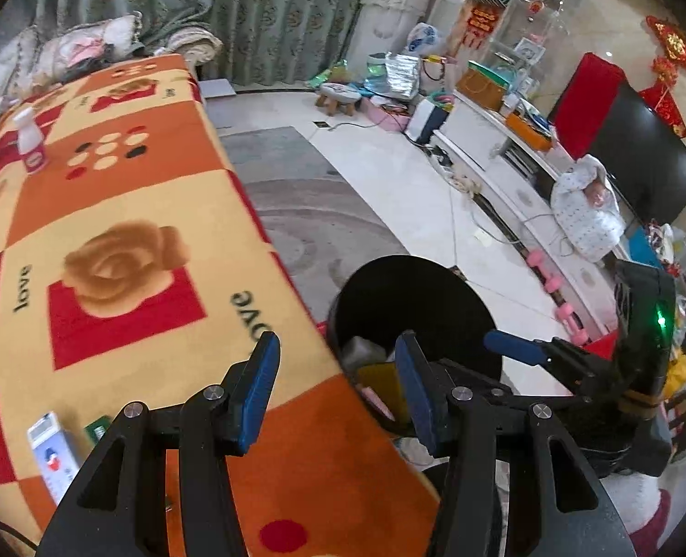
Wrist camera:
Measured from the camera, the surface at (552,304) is 45.8 in away.
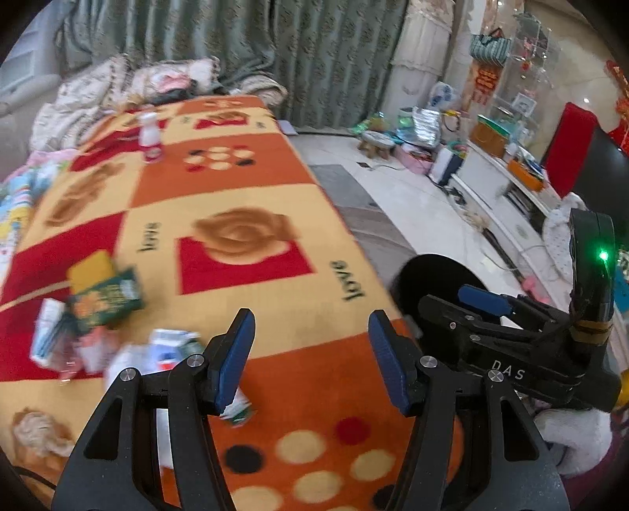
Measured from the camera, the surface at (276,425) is 6.5 in away.
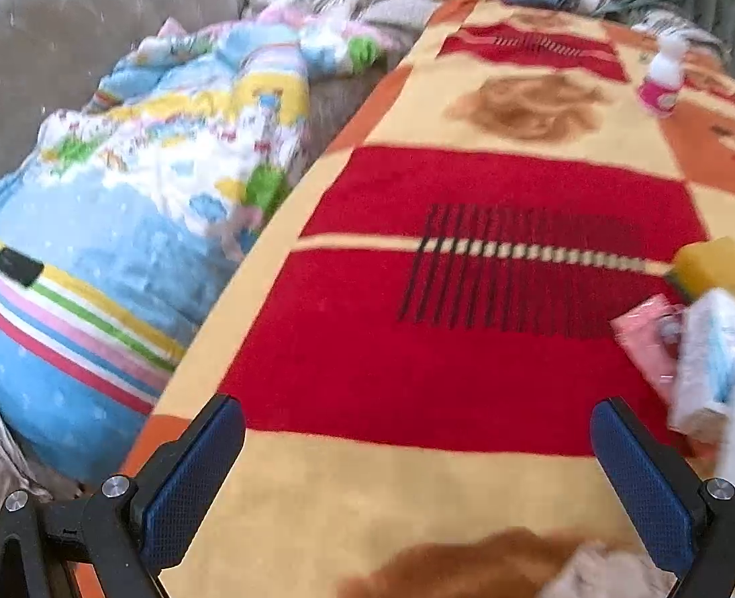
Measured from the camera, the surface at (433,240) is 10.3 in away.
